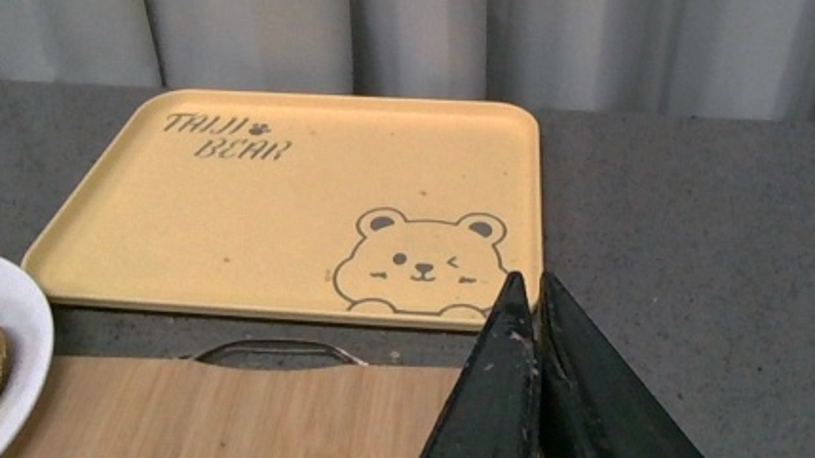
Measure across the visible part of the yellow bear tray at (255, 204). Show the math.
Actual size ≈ 31.5 cm
Edges: (70, 197), (539, 219)
Apparent size = √((539 − 70)² + (219 − 197)²) = 470 px
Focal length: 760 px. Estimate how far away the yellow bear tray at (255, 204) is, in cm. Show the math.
Distance from the camera = focal length × actual size / apparent size = 760 × 31.5 / 470 = 50.9 cm
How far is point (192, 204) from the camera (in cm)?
51.7
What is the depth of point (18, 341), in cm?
37.6
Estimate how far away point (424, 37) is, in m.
0.595
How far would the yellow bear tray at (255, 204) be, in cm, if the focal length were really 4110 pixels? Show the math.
Distance from the camera = focal length × actual size / apparent size = 4110 × 31.5 / 470 = 275.5 cm
